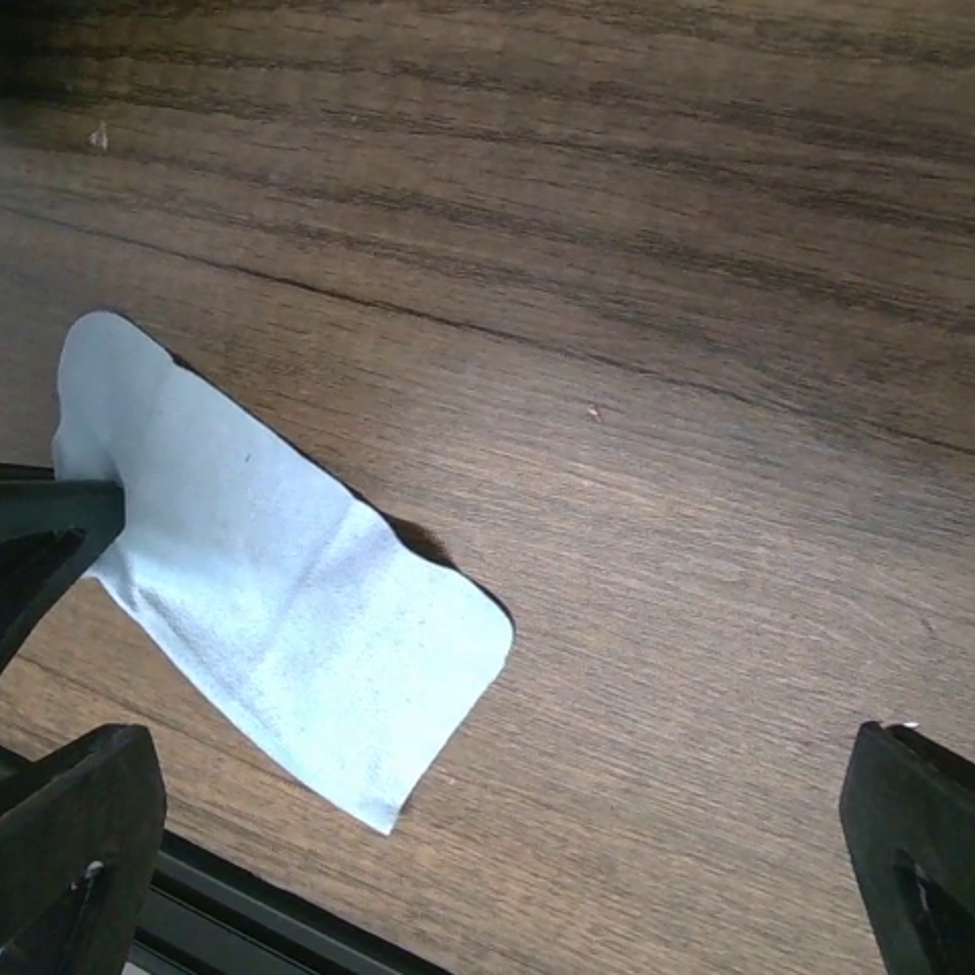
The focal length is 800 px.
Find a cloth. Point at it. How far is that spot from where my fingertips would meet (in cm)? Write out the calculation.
Where the fingertips would meet: pixel (502, 773), depth: about 9.5 cm
Cloth: pixel (346, 651), depth: about 19.8 cm
Forward = object depth - fingertip depth = 19.8 - 9.5 = 10.3 cm
Right of the fingertips: about -3.7 cm
Down from the fingertips: about 0.6 cm
Distance = sqrt(forward^2 + right^2 + down^2) = sqrt(10.3^2 + (-3.7)^2 + 0.6^2) = 11.0 cm
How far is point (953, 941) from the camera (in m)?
0.079
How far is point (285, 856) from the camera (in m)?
0.232
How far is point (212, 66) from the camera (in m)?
0.169
